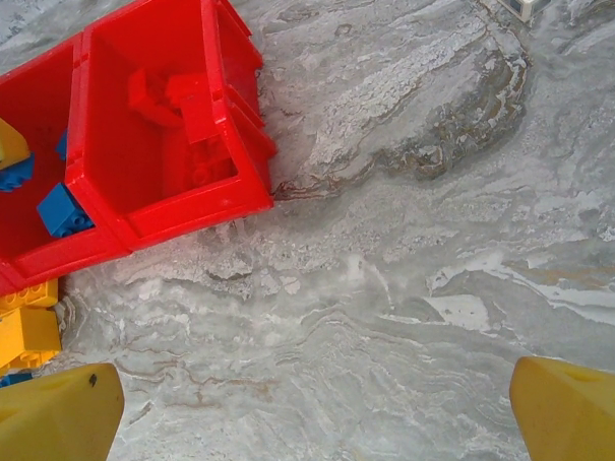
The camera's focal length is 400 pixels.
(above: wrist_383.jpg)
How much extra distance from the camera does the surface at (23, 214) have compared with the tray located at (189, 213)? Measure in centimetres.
From the camera, the surface at (23, 214) is more distant than the tray located at (189, 213) by 7.9 cm.
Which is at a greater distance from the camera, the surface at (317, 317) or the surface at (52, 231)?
Of the two, the surface at (317, 317) and the surface at (52, 231), the farther is the surface at (52, 231).
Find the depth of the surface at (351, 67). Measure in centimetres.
The camera is separated from the surface at (351, 67) by 30.5 cm.
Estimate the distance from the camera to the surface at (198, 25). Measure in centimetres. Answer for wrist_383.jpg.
From the lens, the surface at (198, 25) is about 31.1 cm away.
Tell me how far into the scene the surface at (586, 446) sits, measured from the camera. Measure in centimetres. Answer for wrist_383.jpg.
The surface at (586, 446) is at a depth of 6.9 cm.
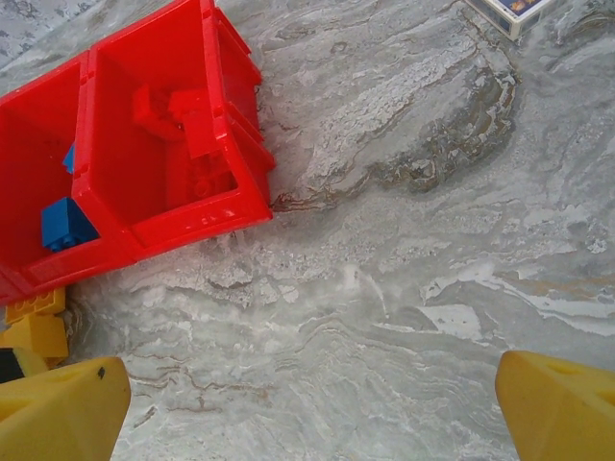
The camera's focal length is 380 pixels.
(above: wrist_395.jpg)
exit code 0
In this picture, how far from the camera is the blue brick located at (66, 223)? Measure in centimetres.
The distance between the lens and the blue brick located at (66, 223) is 32.6 cm.
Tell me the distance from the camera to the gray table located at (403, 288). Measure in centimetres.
The gray table located at (403, 288) appears at a camera distance of 24.0 cm.
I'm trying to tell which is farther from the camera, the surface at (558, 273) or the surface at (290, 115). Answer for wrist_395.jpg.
Between the surface at (558, 273) and the surface at (290, 115), the more distant from the lens is the surface at (290, 115).
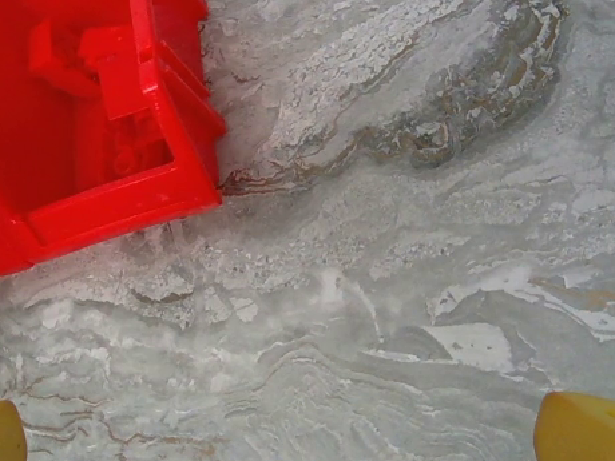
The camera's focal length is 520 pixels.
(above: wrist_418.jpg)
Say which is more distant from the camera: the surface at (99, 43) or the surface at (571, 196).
When the surface at (99, 43) and the surface at (571, 196) are compared by camera distance, the farther is the surface at (99, 43).
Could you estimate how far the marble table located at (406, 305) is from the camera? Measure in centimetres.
From where the picture was taken, the marble table located at (406, 305) is about 24.2 cm away.
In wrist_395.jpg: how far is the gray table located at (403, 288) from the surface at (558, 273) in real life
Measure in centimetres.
The distance of the surface at (558, 273) from the gray table located at (403, 288) is about 8.7 cm.
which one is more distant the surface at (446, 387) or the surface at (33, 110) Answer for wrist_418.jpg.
Given the surface at (446, 387) and the surface at (33, 110), the farther one from the lens is the surface at (33, 110).
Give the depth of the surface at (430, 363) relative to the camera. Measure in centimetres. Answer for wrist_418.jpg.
The distance between the lens and the surface at (430, 363) is 23.1 cm.
